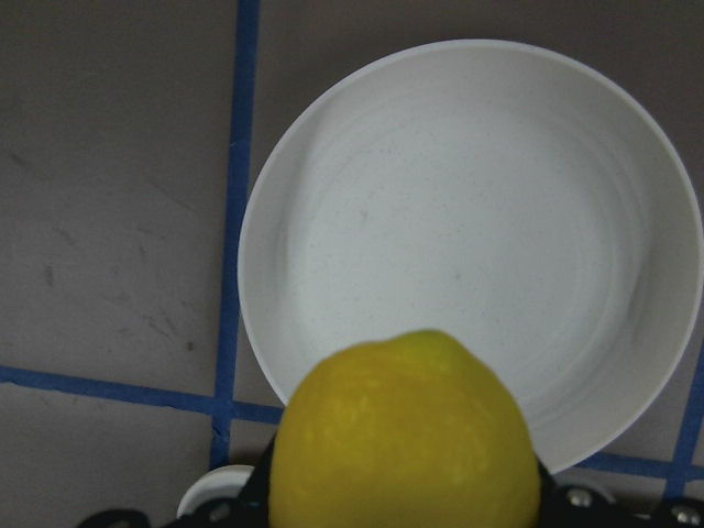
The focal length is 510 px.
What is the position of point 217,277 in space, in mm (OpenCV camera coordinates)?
(-68, 7, 253)

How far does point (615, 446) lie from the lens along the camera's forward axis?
0.257 metres

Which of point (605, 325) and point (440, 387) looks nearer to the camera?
point (440, 387)

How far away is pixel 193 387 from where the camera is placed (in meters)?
0.266

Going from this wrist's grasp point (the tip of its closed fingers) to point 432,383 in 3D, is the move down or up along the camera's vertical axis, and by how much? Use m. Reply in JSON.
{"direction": "up", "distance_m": 0.028}

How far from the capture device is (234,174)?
0.796ft

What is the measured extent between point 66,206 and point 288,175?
0.116 metres

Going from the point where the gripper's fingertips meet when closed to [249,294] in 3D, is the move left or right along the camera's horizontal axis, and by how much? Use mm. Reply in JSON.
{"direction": "left", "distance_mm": 58}

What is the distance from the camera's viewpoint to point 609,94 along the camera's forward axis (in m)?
0.201

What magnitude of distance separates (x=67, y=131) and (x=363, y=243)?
151mm

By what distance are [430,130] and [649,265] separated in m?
0.115

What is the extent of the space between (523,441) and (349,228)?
13.7 cm

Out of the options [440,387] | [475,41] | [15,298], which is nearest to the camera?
[440,387]

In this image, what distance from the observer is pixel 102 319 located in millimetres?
262

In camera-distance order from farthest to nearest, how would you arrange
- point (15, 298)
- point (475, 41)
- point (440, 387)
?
point (15, 298), point (475, 41), point (440, 387)

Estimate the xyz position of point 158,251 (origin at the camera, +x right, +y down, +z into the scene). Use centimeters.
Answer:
(-9.6, -0.6, 25.2)

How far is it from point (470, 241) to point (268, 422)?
0.139m

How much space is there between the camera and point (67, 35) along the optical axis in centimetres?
23.4

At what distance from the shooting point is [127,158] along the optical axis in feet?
0.802

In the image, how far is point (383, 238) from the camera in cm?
24.1

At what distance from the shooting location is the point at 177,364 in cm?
26.4

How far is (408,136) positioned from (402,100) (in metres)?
0.016

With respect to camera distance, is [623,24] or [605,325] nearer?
[623,24]

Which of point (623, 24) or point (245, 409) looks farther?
point (245, 409)

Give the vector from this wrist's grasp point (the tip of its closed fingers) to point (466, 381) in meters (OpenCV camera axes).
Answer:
(0.031, -0.013, 0.035)

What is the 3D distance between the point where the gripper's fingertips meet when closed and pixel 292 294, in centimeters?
10.3

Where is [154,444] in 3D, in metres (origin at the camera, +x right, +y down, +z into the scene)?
(-0.107, 0.097, 0.274)
